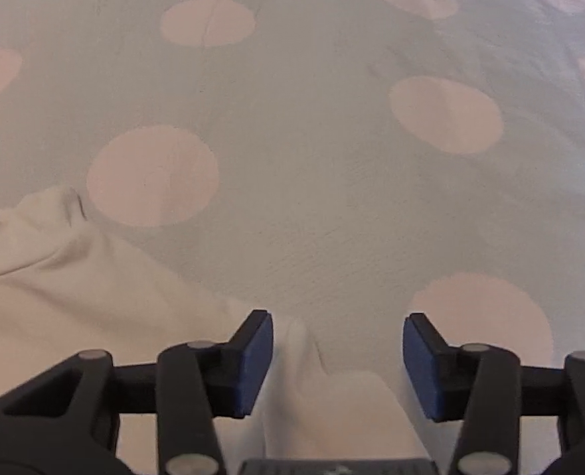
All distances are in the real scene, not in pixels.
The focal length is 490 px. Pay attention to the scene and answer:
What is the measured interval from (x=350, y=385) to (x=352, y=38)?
249 mm

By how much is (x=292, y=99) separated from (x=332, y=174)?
64 mm

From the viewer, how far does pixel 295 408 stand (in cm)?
19.4

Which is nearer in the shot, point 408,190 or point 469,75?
point 408,190

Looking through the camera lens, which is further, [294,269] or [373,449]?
[294,269]

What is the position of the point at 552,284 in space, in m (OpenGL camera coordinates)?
(0.131, -0.026, -0.228)

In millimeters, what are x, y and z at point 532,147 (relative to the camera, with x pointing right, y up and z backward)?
(150, 56, -283)

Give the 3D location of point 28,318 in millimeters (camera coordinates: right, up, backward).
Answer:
(-124, -39, -207)

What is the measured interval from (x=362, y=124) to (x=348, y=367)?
14.8 centimetres

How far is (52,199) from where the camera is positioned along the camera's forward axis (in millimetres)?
248

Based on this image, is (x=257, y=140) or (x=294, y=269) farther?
(x=257, y=140)

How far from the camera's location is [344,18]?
35.3cm

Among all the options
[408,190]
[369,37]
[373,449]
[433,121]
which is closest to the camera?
[373,449]

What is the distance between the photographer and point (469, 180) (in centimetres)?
26.5

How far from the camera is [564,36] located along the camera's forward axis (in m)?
0.365

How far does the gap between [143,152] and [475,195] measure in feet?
0.611

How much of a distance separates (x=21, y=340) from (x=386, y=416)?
16.3 cm

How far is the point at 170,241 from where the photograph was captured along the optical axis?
23.7cm

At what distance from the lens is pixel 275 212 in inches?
9.79

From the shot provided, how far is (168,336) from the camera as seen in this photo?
0.210 m

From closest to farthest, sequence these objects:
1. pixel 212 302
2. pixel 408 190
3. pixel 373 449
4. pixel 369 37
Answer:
pixel 373 449 → pixel 212 302 → pixel 408 190 → pixel 369 37

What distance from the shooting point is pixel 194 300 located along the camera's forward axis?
0.723 feet

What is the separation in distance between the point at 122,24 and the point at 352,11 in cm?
18.0
